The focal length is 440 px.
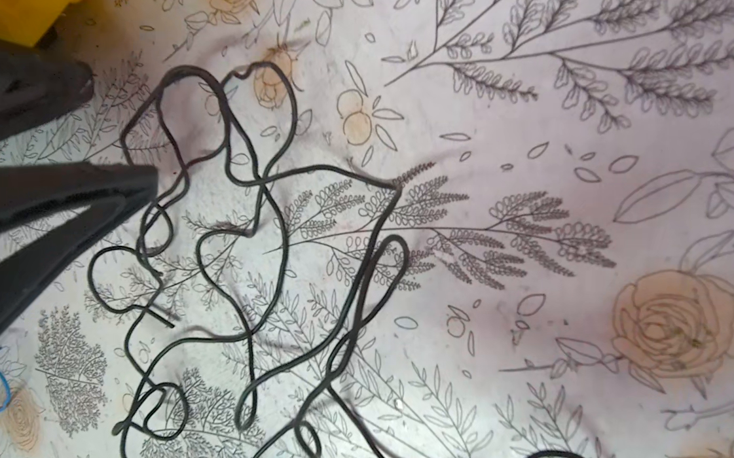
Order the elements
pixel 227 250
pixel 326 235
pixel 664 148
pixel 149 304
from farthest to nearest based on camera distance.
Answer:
pixel 149 304
pixel 227 250
pixel 326 235
pixel 664 148

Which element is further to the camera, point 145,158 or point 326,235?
point 145,158

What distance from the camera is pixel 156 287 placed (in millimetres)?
194

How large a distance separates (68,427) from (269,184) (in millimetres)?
177

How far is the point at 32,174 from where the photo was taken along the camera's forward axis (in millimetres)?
122

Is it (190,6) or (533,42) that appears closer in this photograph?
(533,42)

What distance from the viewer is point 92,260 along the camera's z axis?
213 mm

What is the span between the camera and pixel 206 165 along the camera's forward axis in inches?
7.00

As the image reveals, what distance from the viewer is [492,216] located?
0.127 m

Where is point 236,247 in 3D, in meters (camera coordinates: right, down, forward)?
(-0.050, 0.007, 0.173)

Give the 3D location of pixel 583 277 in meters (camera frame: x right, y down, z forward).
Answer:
(0.059, 0.012, 0.116)

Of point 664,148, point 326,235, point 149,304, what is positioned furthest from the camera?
point 149,304

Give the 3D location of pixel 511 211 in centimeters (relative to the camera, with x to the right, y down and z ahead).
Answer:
(4.1, -0.4, 12.4)

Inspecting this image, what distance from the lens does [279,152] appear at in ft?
0.528

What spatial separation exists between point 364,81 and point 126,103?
0.115 m

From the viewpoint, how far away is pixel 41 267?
14.1cm

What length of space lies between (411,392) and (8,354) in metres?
0.244

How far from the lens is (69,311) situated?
0.738 feet

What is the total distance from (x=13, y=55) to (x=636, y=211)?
0.192m

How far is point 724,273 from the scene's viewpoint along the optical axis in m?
0.102

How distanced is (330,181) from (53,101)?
105mm

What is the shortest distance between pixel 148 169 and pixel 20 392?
18.8cm

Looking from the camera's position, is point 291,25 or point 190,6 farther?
point 190,6
